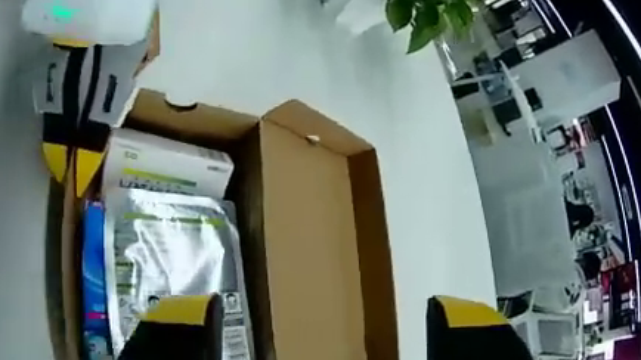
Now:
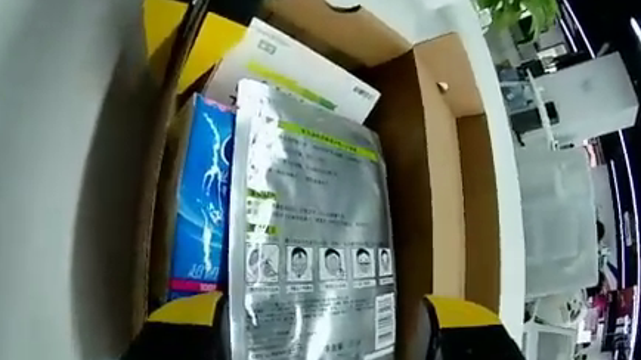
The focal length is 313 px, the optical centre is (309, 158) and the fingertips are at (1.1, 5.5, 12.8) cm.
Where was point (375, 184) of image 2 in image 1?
[221, 244]
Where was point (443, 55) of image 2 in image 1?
[294, 116]
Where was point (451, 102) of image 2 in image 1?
[331, 147]
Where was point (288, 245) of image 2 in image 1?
[149, 299]
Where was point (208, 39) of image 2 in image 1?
[83, 165]
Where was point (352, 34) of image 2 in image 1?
[204, 122]
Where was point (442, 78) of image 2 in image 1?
[308, 133]
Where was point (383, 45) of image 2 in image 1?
[231, 124]
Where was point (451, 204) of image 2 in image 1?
[320, 241]
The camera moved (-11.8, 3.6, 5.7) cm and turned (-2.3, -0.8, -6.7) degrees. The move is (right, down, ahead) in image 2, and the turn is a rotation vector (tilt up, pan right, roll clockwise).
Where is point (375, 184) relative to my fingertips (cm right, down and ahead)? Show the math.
Same point in image 1: (221, 244)
Lens distortion: small
With the camera's turn undone = (221, 244) rotated by (2.3, 0.8, 6.7) degrees = (218, 220)
Shift in x = 218 - 375 = -157 px
Pixels from centre = 218 - 309 = -91 px
Depth = (focal length · move right - pixels from centre · move ahead) / shift = (313 · (-11.8) - (-91) · 5.7) / (-157) = (-3693.4 - (-518.7)) / (-157) = -3174.7 / (-157) = 20.2 cm
Right of the camera = (x - centre x) · depth / focal length = (375 - 309) · 20.2 / 313 = 4.3 cm
Down from the camera = (y - centre y) · depth / focal length = (184 - 158) · 20.2 / 313 = 1.7 cm
Offset = (right, down, depth) - fingertips = (4.3, 1.7, 20.2) - (1.1, 5.5, 12.8) = (3.2, -3.8, 7.4) cm
Is that point where the fingertips would close? no
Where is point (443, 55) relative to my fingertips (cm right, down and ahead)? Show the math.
Same point in image 1: (294, 116)
Lens distortion: too large to triangulate
Depth ≈ 24.1 cm
Right of the camera ≈ 11.5 cm
Down from the camera ≈ -8.9 cm
Offset = (right, down, depth) - fingertips = (11.5, -8.9, 24.1) - (1.1, 5.5, 12.8) = (10.4, -14.4, 11.3) cm
Is that point where the fingertips would close? no
